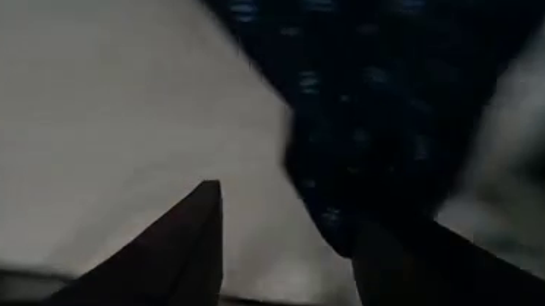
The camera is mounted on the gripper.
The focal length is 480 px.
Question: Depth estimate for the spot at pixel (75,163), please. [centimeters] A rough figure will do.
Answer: Roughly 15 cm from the viewpoint.

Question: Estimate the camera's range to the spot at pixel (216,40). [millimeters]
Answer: The depth is 130 mm.

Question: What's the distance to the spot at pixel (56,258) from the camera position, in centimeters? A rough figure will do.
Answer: Roughly 19 cm.

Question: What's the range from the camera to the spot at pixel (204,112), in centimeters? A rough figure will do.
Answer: The camera is 15 cm from the spot at pixel (204,112).

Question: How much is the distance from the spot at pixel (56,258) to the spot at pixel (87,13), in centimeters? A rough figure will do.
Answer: Roughly 11 cm.

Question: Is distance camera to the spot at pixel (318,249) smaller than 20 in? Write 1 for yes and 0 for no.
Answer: 1

